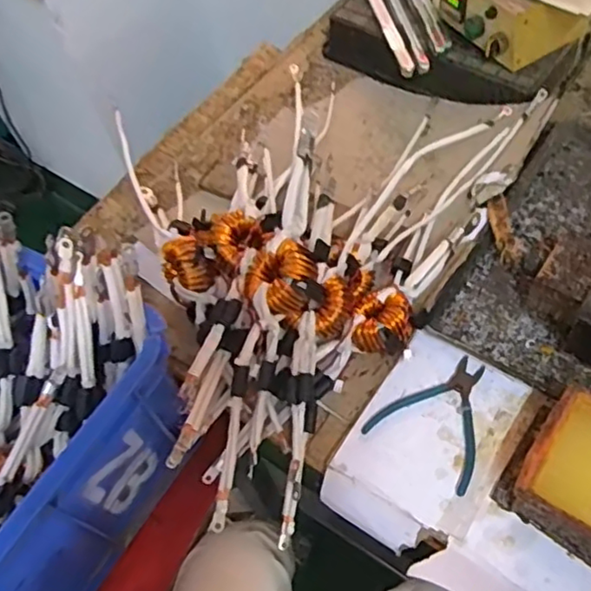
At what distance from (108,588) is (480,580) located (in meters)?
0.39

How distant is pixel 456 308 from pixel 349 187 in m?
0.27

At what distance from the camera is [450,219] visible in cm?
79.6

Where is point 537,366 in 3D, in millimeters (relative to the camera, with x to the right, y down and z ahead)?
(272, 82, 645)

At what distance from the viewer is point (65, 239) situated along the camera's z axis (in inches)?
23.21

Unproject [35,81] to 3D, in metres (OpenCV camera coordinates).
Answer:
(-0.577, -0.472, 1.538)

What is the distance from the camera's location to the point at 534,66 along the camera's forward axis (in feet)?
2.90

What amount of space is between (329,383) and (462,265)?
216 mm

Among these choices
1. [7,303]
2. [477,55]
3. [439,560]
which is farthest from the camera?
[477,55]

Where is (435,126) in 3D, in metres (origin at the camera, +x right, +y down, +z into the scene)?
(0.211, -0.241, 0.907)

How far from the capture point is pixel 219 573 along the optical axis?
629mm

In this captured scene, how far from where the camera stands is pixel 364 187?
889mm

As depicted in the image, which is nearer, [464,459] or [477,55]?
[464,459]

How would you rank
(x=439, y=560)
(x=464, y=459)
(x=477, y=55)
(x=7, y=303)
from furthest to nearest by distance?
(x=477, y=55), (x=7, y=303), (x=464, y=459), (x=439, y=560)

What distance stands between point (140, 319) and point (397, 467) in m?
0.29

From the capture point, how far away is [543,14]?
2.687ft

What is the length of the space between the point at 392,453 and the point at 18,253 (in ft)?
1.40

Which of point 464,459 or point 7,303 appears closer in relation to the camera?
point 464,459

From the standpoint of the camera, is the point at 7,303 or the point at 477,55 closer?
the point at 7,303

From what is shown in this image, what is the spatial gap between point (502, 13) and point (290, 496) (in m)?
0.68

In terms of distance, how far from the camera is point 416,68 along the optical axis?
35.16 inches

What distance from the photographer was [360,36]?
0.97 metres

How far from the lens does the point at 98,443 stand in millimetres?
554
